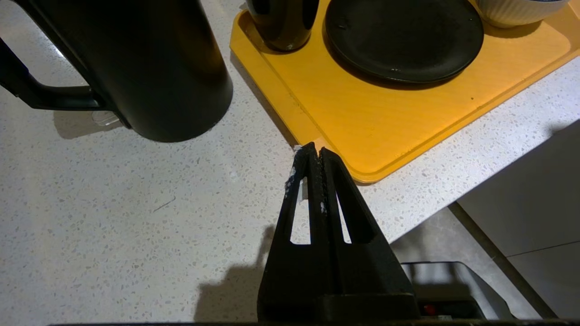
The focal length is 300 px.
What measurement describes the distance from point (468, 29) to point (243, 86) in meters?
0.315

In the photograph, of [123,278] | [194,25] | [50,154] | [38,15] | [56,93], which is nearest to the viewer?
[38,15]

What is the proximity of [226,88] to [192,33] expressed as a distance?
0.305ft

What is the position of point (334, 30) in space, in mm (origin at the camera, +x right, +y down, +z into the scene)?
(61, -187, 408)

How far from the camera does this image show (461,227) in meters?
1.168

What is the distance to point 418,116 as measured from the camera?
0.356 meters

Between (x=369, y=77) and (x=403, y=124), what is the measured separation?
80 millimetres

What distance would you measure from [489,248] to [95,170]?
4.187 ft

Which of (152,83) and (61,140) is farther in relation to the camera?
(61,140)

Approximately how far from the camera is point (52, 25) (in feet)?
0.725

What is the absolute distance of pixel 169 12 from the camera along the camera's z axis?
0.236 m

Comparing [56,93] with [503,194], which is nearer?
[56,93]

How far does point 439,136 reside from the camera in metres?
0.335

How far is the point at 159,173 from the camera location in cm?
33.5

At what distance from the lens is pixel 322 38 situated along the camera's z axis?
16.44 inches

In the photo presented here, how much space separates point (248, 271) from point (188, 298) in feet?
0.195

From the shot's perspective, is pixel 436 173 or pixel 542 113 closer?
pixel 436 173

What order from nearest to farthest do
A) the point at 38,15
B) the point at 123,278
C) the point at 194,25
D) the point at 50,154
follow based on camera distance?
the point at 38,15 → the point at 194,25 → the point at 123,278 → the point at 50,154

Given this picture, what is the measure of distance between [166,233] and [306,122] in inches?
7.40

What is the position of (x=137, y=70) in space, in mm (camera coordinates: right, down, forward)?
(-137, -86, 264)

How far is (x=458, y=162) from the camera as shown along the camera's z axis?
331 millimetres

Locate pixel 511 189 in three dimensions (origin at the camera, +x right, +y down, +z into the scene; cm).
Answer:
(64.3, 6.8, 85.2)

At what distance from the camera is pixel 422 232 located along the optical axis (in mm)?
1166
